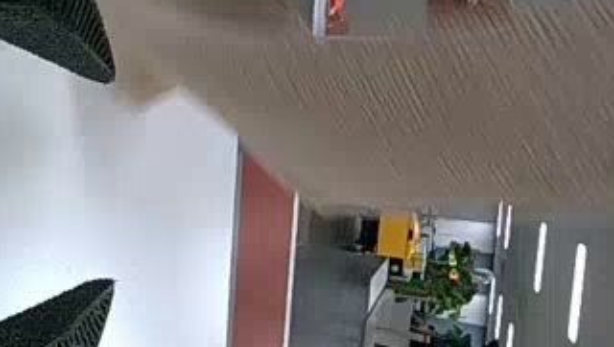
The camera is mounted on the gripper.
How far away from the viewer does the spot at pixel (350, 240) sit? 211.2 in
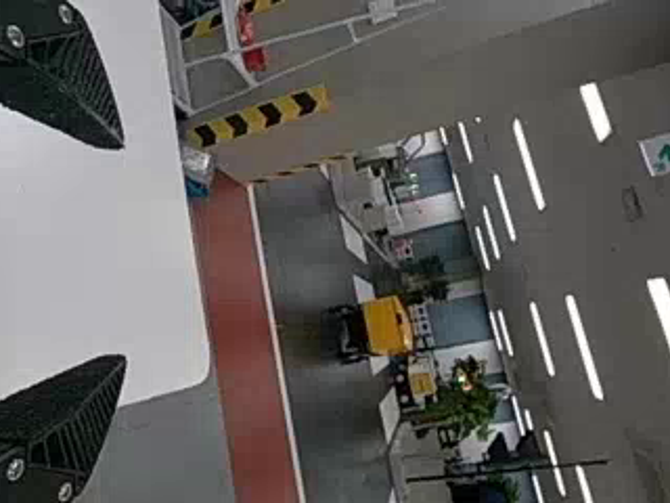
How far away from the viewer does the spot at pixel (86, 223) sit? 15.5 in
